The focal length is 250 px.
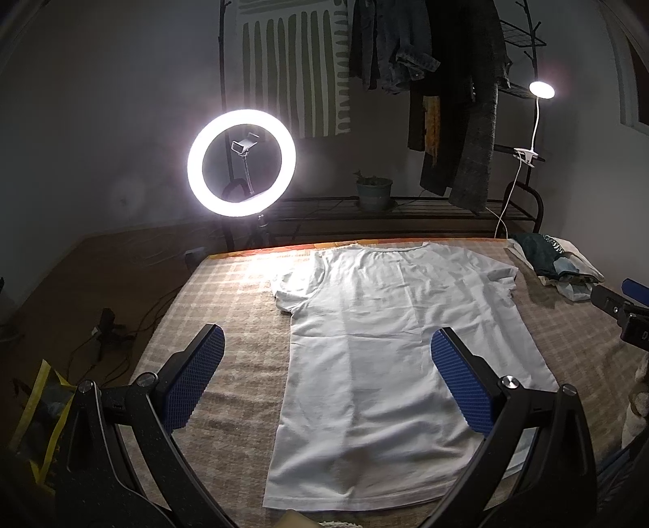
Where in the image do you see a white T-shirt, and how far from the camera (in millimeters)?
(389, 345), 341 millimeters

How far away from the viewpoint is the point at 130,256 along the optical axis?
1272mm

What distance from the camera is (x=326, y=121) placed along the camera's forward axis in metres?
0.832

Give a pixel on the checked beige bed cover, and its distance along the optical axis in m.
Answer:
[227,308], 0.446 m

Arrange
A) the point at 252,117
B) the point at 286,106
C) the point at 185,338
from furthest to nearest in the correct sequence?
the point at 286,106 → the point at 252,117 → the point at 185,338

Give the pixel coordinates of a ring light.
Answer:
(241, 162)

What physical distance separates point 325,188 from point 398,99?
2.298 feet

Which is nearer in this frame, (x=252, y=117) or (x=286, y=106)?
(x=252, y=117)

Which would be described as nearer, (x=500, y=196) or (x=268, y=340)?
(x=268, y=340)

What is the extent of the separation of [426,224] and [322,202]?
0.515 meters

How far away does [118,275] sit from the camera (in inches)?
42.82

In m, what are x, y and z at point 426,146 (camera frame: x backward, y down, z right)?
(-0.838, -0.426, 0.386)

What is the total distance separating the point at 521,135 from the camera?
1.125 meters

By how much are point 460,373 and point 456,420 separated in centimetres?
23.3

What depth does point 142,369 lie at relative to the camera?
321 mm

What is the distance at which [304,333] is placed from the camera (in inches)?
14.89

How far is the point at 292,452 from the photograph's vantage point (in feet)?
0.718

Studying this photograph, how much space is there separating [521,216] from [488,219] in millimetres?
369

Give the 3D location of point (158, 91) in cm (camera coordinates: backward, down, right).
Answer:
(-102.0, -101.9, -102.6)

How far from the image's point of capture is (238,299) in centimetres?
47.0
